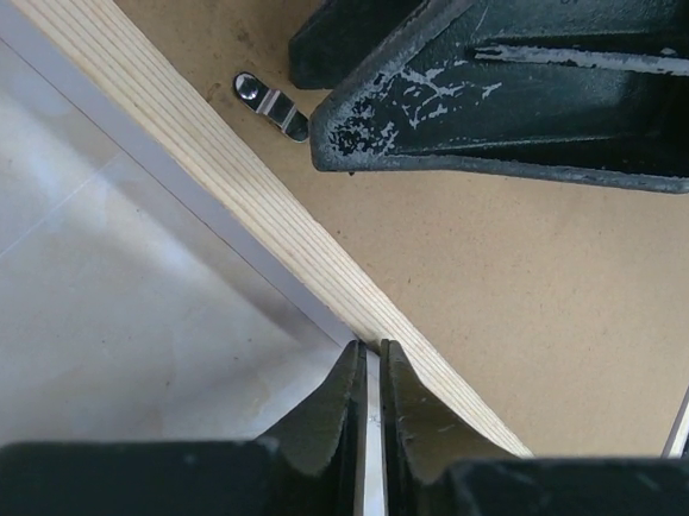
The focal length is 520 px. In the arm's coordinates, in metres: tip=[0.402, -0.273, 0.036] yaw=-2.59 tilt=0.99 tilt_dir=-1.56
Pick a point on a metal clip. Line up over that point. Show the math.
Metal clip: at (264, 100)
Spot straight below the gripper: (341, 343)
Gap right in the image: about -0.031 m
Gap up in the image: about 0.067 m
Image right, in the arm's axes = (cos(yaw), sin(yaw)) = (cos(-2.59), sin(-2.59)) = (-0.852, -0.524)
Image up, in the arm's axes = (-sin(yaw), cos(yaw)) = (0.524, -0.852)
Move = gap right * image right + gap up * image up = -0.031 * (-0.852, -0.524) + 0.067 * (0.524, -0.852) = (0.062, -0.041) m
Goal = tip + move = (0.402, -0.273) + (0.062, -0.041) = (0.464, -0.314) m
Length of the move = sqrt(0.062^2 + (-0.041)^2) = 0.074 m
Lined up before the move (within 0.02 m)? 0.074 >= 0.02, so no
